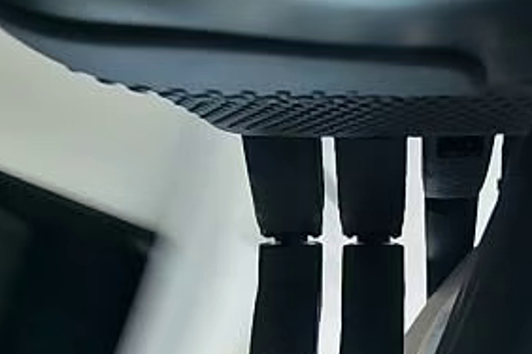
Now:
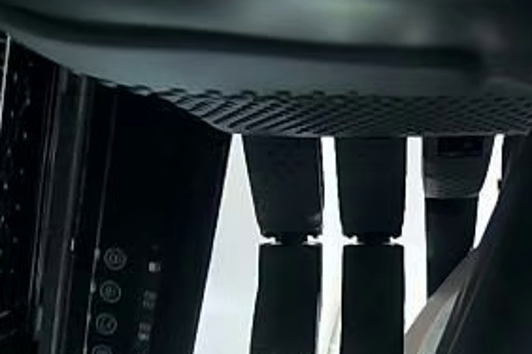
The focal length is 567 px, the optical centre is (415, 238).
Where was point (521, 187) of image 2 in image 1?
on the gripper
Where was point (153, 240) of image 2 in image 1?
out of view
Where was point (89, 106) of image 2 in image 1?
out of view
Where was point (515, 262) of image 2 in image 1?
on the gripper
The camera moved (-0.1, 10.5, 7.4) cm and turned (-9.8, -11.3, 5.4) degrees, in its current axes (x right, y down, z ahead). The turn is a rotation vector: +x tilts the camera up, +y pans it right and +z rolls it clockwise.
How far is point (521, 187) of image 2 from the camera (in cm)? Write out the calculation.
Same point in image 1: it moves with the camera, so can't triangulate
Depth: about 6.4 cm
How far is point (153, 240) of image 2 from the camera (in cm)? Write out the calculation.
Same point in image 1: out of view, so can't triangulate
Depth: about 40.7 cm
